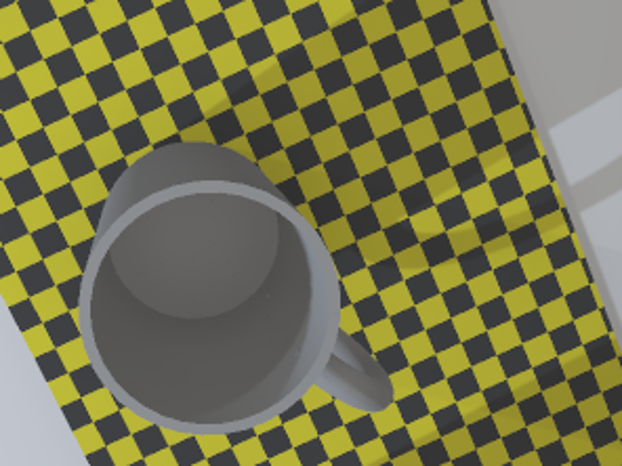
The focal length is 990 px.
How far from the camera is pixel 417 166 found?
36.2 centimetres

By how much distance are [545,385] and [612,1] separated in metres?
0.144

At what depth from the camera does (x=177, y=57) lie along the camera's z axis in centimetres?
34.2

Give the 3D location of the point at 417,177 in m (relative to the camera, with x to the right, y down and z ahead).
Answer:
(0.038, -0.020, 0.363)

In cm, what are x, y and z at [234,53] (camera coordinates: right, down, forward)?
(-2.7, -6.3, 34.4)

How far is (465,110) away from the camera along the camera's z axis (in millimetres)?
361

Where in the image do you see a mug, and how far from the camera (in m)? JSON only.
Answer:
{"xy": [215, 299], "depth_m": 0.355}

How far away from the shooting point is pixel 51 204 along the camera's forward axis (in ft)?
1.128

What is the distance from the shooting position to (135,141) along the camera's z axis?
345 mm

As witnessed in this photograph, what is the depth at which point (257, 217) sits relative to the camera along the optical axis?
0.352 metres

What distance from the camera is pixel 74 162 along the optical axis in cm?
34.2

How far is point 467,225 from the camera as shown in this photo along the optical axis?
0.370m
